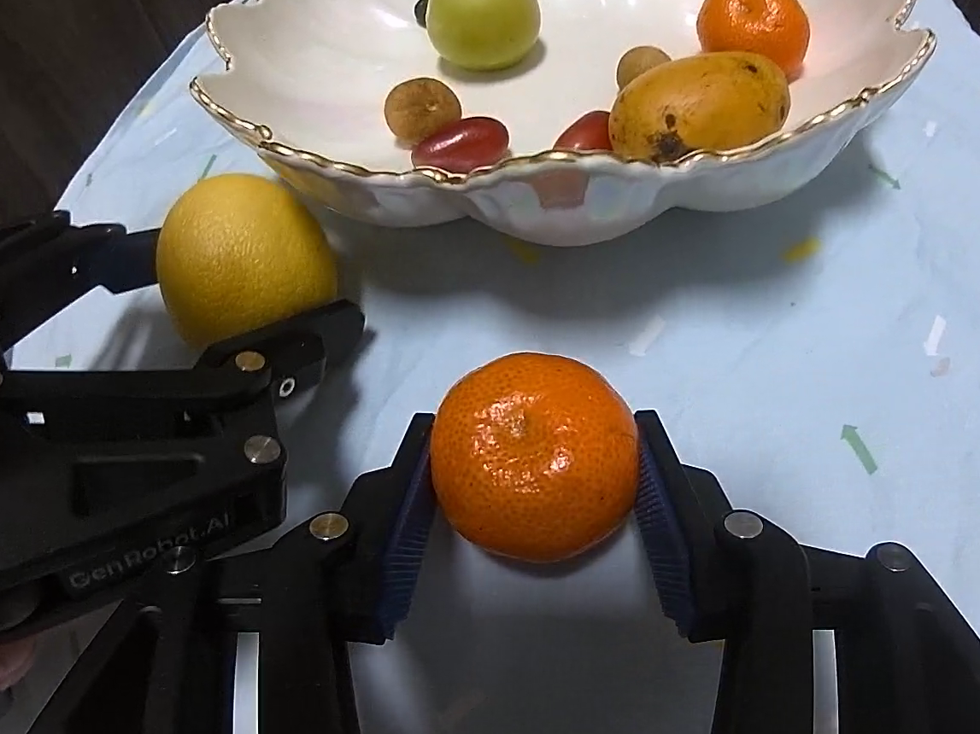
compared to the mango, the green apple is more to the left in this shot.
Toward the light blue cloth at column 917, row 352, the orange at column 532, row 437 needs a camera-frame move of 119 mm to the right, 8 mm up and 34 mm forward.
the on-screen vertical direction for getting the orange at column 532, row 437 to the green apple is up
